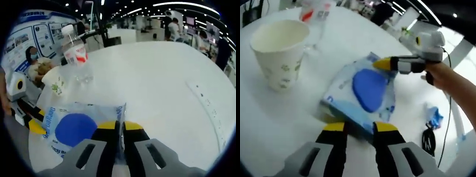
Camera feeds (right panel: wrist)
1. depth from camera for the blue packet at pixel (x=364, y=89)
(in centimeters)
It's about 16.4cm away.
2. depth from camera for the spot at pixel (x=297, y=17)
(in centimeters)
It's about 21.6cm away.
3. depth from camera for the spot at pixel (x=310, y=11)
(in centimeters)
It's about 9.0cm away.
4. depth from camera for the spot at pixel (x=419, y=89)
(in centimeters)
It's about 35.7cm away.
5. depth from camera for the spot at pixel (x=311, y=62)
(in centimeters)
It's about 15.3cm away.
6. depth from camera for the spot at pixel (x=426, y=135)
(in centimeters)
It's about 18.7cm away.
